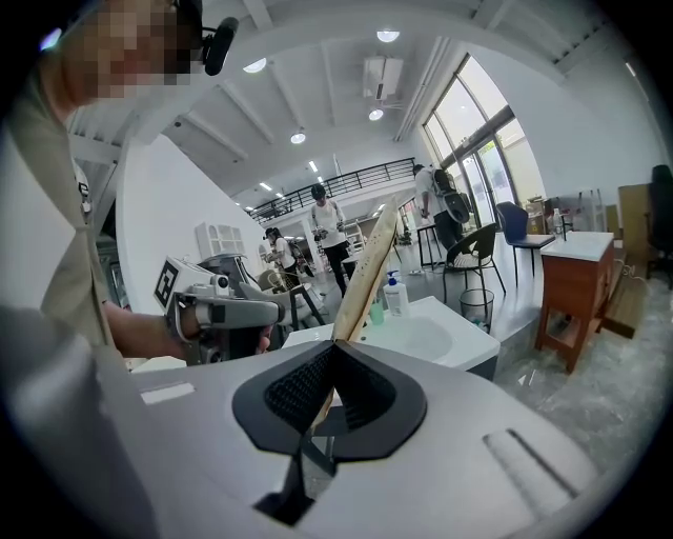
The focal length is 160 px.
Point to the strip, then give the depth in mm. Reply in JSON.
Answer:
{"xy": [365, 277], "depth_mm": 126}

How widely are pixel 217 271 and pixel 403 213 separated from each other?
7401mm

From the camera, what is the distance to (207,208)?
8.385 ft

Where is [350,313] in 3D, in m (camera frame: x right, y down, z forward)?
(0.012, 0.038, 0.118)

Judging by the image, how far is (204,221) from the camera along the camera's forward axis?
2.269 meters

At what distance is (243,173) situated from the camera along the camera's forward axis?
18.356 ft

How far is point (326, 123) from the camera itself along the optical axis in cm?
484.9

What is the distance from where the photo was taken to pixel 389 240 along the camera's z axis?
0.454 ft

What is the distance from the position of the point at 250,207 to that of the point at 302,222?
2777 millimetres

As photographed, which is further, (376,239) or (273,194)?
(273,194)

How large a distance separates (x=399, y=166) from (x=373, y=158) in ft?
3.600

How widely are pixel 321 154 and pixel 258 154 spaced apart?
2.554 meters

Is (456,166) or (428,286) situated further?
(456,166)

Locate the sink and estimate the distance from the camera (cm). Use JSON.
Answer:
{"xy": [421, 336], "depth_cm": 48.0}

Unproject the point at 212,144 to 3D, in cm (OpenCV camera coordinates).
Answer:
(-456.3, -442.8, 418.3)

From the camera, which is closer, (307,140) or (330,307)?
(330,307)

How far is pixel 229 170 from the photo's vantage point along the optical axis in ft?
17.561

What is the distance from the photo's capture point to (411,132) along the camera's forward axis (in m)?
4.930

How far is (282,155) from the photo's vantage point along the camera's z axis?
215.34 inches
